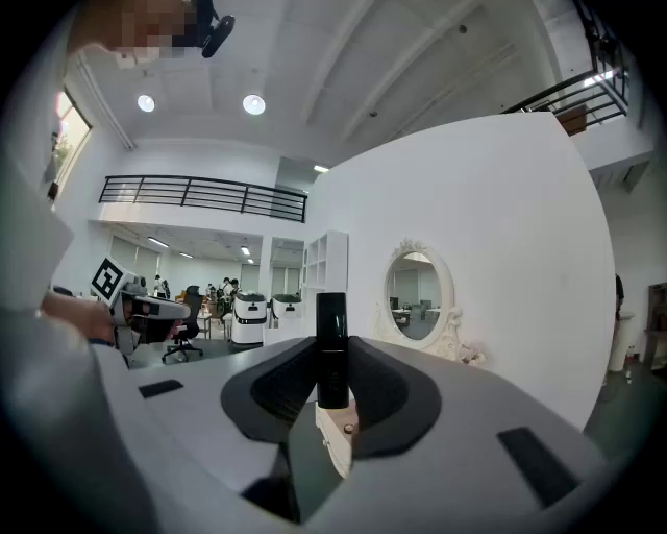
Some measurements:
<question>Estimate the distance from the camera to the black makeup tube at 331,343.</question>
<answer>Approximately 0.10 m.</answer>
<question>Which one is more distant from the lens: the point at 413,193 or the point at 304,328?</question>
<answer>The point at 304,328.</answer>
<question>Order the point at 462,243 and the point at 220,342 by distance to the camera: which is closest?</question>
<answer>The point at 462,243.</answer>
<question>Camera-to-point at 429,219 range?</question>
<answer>Approximately 0.87 m.</answer>
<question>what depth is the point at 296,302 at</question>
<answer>Approximately 2.70 m.</answer>
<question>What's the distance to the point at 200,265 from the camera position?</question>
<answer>Approximately 5.21 m.</answer>
